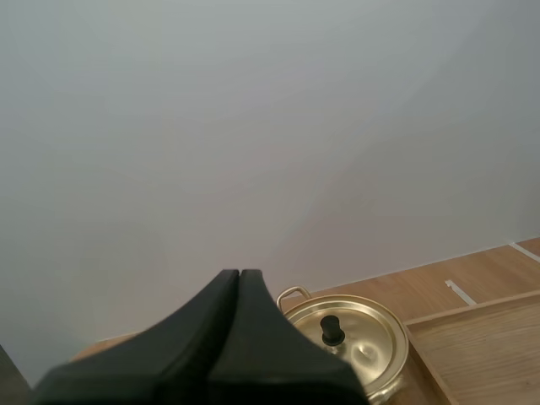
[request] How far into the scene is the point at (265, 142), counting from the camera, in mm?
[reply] Around 529 mm.
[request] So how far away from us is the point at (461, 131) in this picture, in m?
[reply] Around 0.563 m.
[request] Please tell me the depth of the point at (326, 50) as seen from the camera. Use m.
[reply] Around 0.496 m.
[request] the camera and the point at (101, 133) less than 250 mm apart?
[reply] Nope.
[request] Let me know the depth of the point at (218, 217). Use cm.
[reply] Around 56.0 cm.
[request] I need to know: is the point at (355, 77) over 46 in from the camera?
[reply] Nope.
